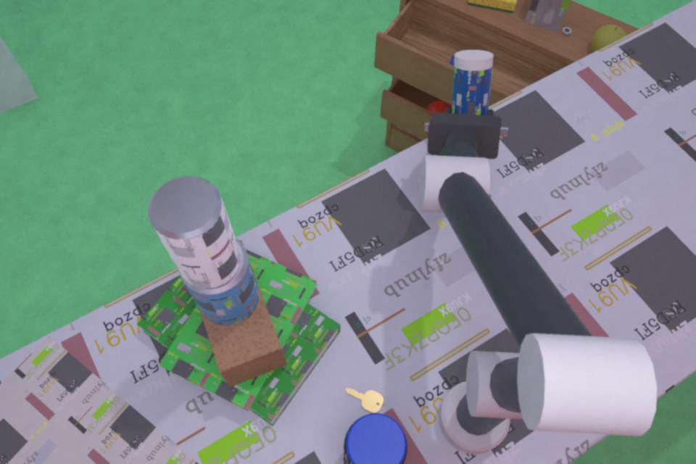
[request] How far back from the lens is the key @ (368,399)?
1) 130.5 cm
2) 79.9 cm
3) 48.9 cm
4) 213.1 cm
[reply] 2)
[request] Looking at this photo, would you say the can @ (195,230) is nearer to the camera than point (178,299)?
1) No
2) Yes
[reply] 2)
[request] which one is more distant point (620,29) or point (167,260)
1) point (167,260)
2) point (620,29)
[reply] 1)
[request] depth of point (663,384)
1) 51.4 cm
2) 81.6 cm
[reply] 2)
